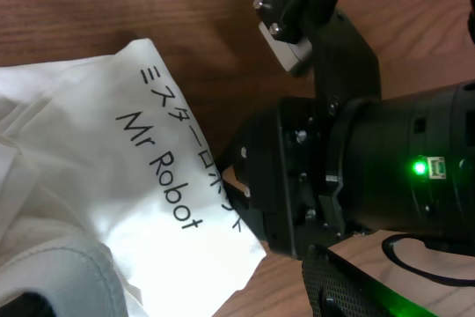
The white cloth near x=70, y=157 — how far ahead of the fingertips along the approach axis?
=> approx. 3.1 in
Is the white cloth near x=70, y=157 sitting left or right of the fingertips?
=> left
